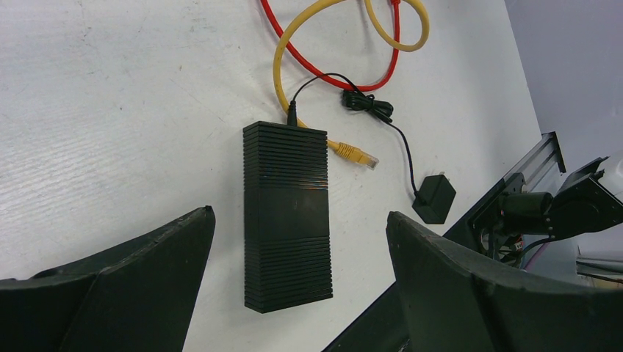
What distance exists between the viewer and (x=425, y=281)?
9.8 centimetres

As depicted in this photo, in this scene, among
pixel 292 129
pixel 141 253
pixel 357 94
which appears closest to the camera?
pixel 141 253

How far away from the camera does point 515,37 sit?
0.64 meters

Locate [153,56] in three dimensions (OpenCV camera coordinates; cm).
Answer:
(-11.0, -8.7, 22.2)

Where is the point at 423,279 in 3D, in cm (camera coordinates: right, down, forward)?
(3.6, 3.1, 10.0)

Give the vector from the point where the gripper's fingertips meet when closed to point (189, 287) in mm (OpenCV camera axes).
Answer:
(-41, 24, -28)

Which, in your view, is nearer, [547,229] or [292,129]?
[292,129]

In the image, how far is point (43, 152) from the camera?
18.2cm

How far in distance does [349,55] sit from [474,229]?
11.48 inches

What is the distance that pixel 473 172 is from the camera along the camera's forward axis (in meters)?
0.46

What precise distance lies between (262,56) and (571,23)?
62.0cm

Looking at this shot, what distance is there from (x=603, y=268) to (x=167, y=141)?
0.86 m

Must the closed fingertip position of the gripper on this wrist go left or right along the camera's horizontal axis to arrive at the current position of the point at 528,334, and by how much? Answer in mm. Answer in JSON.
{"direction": "right", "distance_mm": 43}

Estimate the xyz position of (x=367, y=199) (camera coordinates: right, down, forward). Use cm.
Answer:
(6.0, 2.1, 33.1)

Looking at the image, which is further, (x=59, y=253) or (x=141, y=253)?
(x=59, y=253)

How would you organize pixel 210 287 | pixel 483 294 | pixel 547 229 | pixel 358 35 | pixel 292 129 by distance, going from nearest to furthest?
pixel 483 294, pixel 210 287, pixel 292 129, pixel 358 35, pixel 547 229

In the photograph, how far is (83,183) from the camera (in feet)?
0.63

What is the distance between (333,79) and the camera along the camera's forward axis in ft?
0.98

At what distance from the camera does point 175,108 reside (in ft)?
0.75

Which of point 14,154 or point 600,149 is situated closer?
point 14,154

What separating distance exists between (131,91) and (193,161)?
6.1 cm

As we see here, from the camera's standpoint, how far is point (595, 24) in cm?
55.0

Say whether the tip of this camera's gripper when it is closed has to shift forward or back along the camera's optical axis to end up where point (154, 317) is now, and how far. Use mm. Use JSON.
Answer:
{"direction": "back", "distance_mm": 54}

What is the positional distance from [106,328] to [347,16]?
0.35 m

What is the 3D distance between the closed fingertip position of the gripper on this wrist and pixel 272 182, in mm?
93

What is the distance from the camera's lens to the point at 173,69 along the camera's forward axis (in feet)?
0.75
